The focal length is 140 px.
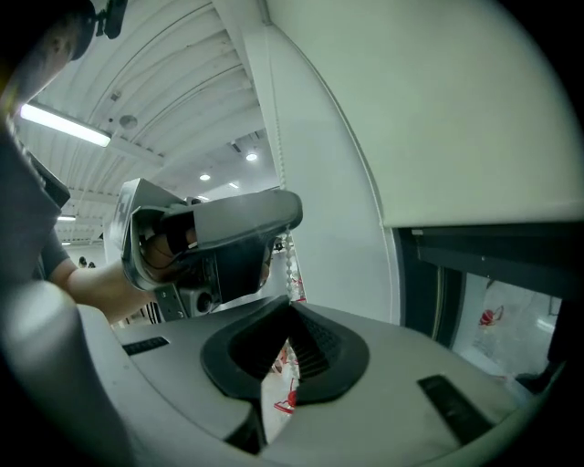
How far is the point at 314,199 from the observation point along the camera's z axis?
30.8 centimetres

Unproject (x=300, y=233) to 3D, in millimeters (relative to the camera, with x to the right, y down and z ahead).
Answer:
(26, 1, 305)

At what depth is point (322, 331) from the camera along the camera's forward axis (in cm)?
6.7

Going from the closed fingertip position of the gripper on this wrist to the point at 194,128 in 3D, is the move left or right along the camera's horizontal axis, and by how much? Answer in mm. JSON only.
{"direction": "left", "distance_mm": 1218}

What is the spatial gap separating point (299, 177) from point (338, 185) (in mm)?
92

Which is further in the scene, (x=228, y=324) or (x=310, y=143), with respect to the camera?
(x=310, y=143)

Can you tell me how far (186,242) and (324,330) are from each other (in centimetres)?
10.8

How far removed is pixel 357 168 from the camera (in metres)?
0.298

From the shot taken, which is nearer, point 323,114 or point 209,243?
point 209,243

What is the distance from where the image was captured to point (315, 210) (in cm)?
30.6

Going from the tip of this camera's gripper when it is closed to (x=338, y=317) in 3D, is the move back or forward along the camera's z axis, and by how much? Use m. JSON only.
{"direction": "back", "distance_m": 0.033}

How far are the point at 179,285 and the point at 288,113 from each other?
45.0cm

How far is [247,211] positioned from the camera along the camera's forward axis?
0.279 feet

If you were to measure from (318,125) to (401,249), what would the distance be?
373mm

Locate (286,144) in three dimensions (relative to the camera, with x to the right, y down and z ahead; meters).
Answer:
(-0.007, -0.226, 0.318)

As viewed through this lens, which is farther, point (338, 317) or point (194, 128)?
point (194, 128)

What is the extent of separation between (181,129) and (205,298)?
2.231 m

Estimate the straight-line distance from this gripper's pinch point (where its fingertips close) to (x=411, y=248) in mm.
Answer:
333

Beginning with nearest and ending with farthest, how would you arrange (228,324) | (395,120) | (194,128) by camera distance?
(228,324)
(395,120)
(194,128)

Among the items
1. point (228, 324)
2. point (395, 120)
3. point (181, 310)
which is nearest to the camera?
point (228, 324)

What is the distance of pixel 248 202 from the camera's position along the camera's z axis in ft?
0.281

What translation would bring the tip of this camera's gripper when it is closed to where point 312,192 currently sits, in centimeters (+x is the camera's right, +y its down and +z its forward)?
(6.1, -14.5, 20.3)

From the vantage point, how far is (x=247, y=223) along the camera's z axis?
0.084 metres

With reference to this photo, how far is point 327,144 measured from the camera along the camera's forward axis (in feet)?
1.004

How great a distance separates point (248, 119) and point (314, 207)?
6.073 feet

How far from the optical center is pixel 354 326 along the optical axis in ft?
0.208

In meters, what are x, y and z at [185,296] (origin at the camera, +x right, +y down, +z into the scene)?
(-0.084, 0.052, 0.091)
